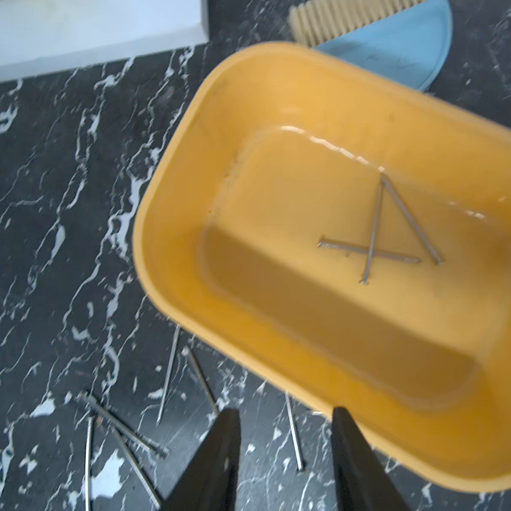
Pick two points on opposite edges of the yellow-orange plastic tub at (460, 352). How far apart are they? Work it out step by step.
Physical size ≈ 16.8 cm
Edge pixels: (313, 407), (457, 108)
Size in the image = √((457 - 313)² + (407 - 108)²) = 332 px
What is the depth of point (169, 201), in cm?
18.3
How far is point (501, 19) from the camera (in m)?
0.227
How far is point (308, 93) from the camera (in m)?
0.190
